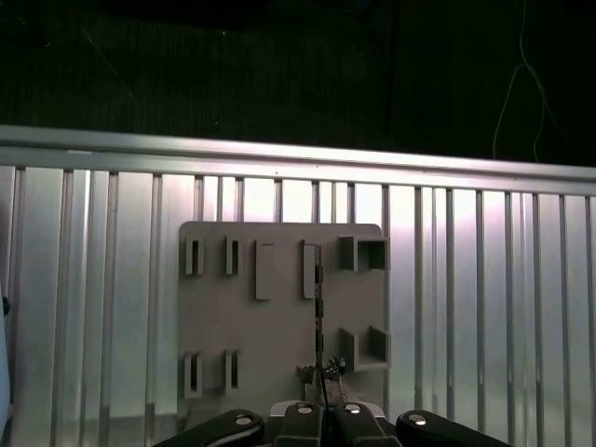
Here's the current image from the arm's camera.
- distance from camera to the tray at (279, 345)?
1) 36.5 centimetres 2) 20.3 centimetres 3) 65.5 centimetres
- 1) 36.5 centimetres
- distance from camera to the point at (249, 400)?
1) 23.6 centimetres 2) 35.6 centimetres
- 2) 35.6 centimetres
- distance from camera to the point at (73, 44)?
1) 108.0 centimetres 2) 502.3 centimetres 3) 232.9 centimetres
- 1) 108.0 centimetres
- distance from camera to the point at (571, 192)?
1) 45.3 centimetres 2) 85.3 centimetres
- 1) 45.3 centimetres
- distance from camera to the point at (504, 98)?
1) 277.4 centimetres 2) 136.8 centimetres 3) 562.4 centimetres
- 2) 136.8 centimetres
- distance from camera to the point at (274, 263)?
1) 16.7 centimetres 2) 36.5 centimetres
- 2) 36.5 centimetres
